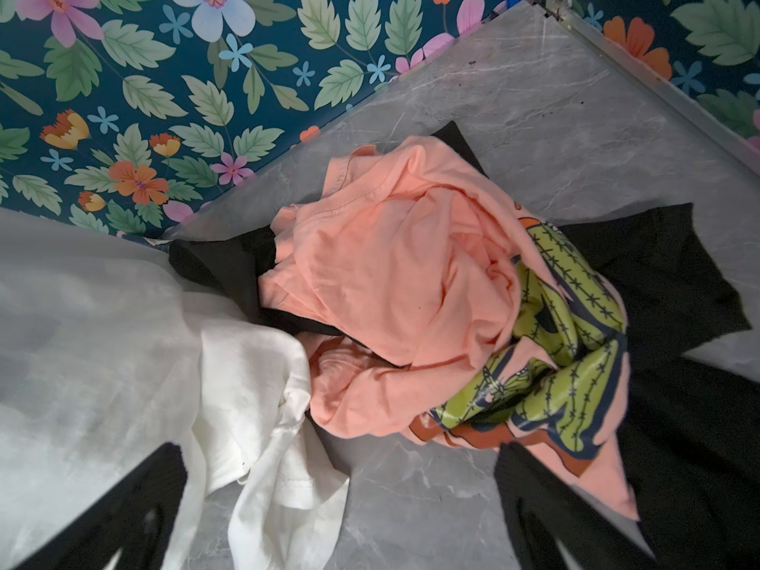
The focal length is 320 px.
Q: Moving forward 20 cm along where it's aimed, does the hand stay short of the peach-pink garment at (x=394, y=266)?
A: No
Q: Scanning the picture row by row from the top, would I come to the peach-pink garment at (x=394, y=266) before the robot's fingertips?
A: Yes
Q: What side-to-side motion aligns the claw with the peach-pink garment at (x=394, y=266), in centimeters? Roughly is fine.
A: 4 cm right
